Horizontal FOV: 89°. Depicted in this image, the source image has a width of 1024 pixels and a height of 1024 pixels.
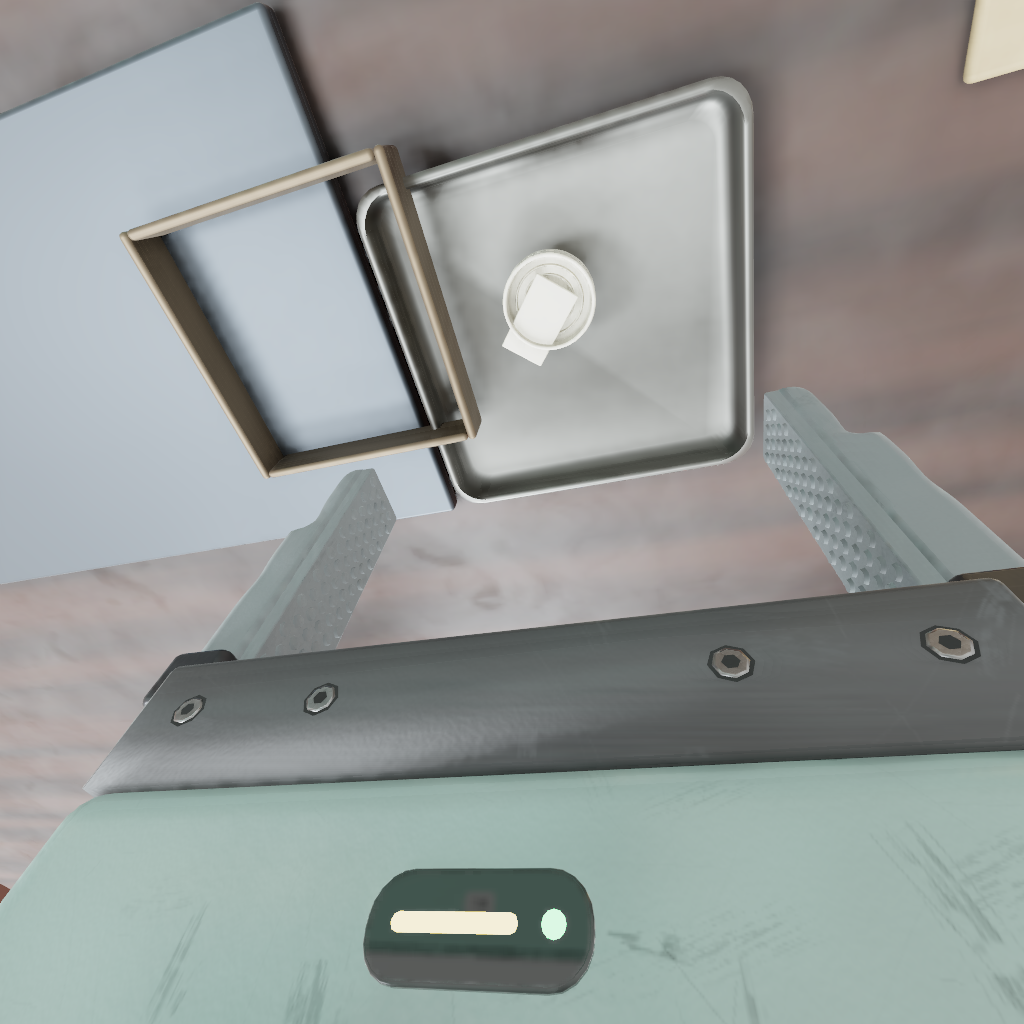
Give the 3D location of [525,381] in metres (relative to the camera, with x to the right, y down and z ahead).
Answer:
(0.005, -0.047, 0.185)

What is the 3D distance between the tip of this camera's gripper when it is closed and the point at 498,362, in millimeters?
53

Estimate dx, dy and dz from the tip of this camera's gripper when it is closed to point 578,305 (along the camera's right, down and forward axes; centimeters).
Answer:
(0.6, -4.8, 0.5)

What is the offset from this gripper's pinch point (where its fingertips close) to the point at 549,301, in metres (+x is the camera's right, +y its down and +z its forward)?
(-0.003, -0.048, 0.003)

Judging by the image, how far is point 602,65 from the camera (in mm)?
137

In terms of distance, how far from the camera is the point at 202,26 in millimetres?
135

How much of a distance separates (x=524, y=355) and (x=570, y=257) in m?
0.031

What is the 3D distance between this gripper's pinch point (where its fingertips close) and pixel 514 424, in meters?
0.049

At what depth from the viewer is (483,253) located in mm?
163

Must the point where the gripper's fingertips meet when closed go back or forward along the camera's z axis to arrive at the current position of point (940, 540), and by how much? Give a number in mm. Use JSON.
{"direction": "back", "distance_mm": 73}

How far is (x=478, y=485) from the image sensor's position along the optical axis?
20.9 centimetres

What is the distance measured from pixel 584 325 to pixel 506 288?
26 millimetres

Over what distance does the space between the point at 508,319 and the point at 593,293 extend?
26 mm

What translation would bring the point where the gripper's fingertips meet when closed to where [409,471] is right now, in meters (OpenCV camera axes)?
(-0.055, -0.002, 0.055)

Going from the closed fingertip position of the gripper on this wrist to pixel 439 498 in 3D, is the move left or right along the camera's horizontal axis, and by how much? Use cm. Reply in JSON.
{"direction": "left", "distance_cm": 4.4}

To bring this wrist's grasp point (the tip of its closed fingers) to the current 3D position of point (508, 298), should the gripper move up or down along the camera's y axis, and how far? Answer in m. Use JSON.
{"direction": "up", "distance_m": 0.050}

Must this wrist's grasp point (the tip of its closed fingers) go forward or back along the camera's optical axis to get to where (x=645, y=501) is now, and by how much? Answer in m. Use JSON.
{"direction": "forward", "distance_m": 0.061}

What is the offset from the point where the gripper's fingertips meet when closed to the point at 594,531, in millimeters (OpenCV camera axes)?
(22, 23, 72)

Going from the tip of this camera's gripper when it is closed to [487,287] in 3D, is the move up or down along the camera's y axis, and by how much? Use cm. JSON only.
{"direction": "up", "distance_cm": 5.9}

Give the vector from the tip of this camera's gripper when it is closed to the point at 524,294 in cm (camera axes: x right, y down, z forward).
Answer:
(-1.0, -5.1, 0.5)
